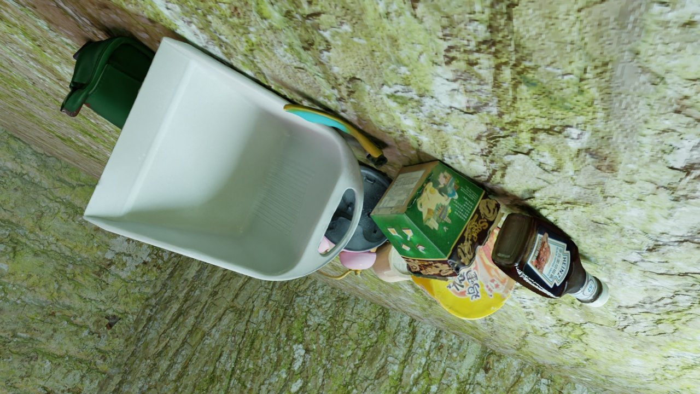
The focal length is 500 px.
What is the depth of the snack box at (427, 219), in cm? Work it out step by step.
Edge pixels: (384, 192), (476, 255)
Physical span ≈ 13.3 cm
Span in the image = √((476 − 384)² + (255 − 192)²) = 112 px
Depth = focal length × physical span ÷ span in the image = 500 × 13.3 ÷ 112 = 59.4 cm
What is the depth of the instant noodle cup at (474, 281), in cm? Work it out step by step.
Edge pixels: (412, 279), (499, 229)
Physical span ≈ 14.7 cm
Span in the image = √((499 − 412)² + (279 − 229)²) = 100 px
Depth = focal length × physical span ÷ span in the image = 500 × 14.7 ÷ 100 = 73.5 cm
